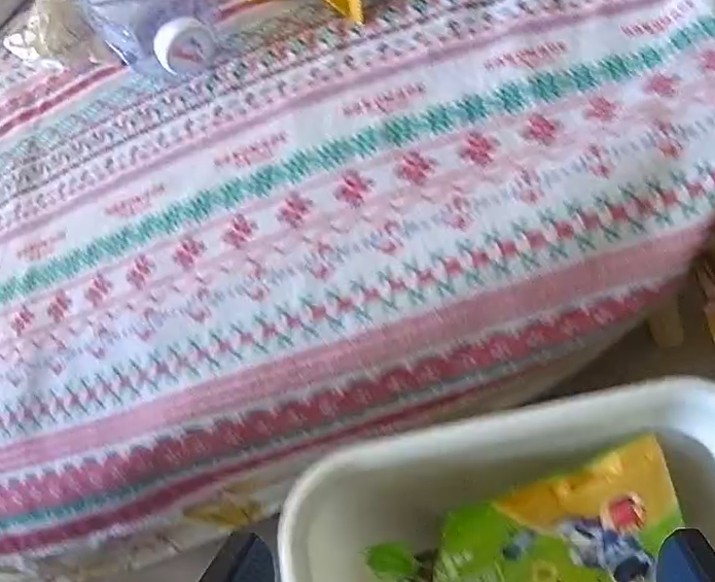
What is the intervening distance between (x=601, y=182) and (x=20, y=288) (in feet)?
1.012

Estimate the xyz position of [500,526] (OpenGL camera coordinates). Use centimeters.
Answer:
(6.7, -11.2, -28.3)

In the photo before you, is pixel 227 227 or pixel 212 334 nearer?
pixel 212 334

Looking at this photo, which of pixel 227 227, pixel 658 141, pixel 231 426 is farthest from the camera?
pixel 227 227

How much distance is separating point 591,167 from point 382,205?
8.8cm

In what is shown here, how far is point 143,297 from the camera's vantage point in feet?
0.965

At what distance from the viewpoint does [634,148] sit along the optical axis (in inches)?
9.03

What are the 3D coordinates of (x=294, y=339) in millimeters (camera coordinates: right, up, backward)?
(-25, -19, -252)

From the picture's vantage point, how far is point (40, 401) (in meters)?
0.291

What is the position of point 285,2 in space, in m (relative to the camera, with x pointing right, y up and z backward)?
(-0.050, 0.180, -0.367)

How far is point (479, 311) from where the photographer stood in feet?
0.774

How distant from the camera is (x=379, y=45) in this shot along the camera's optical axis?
318mm

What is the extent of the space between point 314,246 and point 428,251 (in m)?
0.052

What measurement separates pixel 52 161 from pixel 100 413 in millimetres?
194

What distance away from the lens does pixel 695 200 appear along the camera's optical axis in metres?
0.216

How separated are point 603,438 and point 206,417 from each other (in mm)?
179

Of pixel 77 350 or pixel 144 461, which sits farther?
pixel 77 350

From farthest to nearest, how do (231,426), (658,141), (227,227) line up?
(227,227) > (231,426) > (658,141)

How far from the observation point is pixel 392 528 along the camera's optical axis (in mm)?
324

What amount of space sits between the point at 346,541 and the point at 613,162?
213 millimetres

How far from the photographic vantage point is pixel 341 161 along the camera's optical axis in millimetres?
288

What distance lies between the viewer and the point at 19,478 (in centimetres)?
27.9

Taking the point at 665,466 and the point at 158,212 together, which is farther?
the point at 158,212
